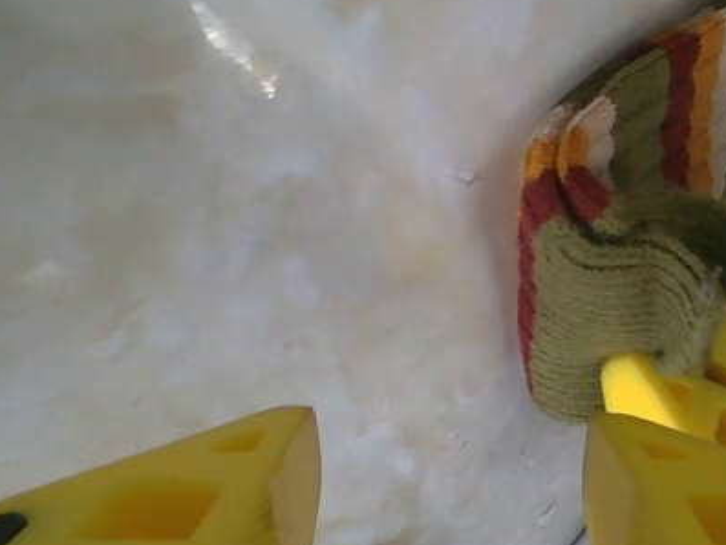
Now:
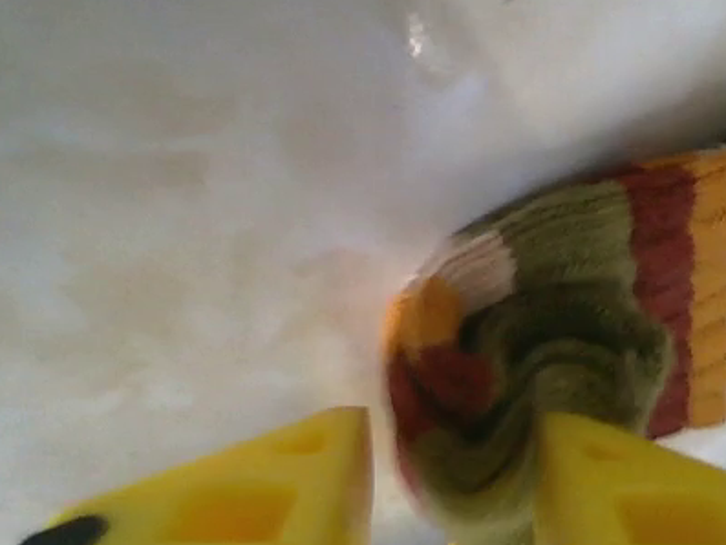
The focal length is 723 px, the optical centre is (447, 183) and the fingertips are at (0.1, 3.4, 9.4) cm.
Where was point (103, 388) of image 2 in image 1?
[109, 330]
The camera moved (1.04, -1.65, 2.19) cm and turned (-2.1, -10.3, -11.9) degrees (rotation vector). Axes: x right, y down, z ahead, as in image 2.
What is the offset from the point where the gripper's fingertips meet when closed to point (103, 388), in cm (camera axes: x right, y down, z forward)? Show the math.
Match in image 1: (109, 330)
Lens distortion: small
With the camera's turn undone = (109, 330) rotated by (2.1, 10.3, 11.9) degrees = (239, 239)
Parallax in y = 239 − 388 = -149 px
Pixels from centre = 239 − 183 = 56 px
Depth = (focal length × move down − pixels from centre × move ahead) ÷ parallax = (723 × (-1.65) − 56 × 2.19) ÷ (-149) = (-1192.95 − 122.64) ÷ (-149) = -1315.59 ÷ (-149) = 8.8 cm
Right of the camera = (x − centre x) × depth ÷ focal length = (103 − 447) × 8.8 ÷ 723 = -4.2 cm
Down from the camera = (y − centre y) × depth ÷ focal length = (388 − 183) × 8.8 ÷ 723 = 2.5 cm
Offset = (right, down, depth) − fingertips = (-4.2, 2.5, 8.8) − (0.1, 3.4, 9.4) = (-4.3, -0.9, -0.6) cm
If I closed now, would that point be between the fingertips? maybe
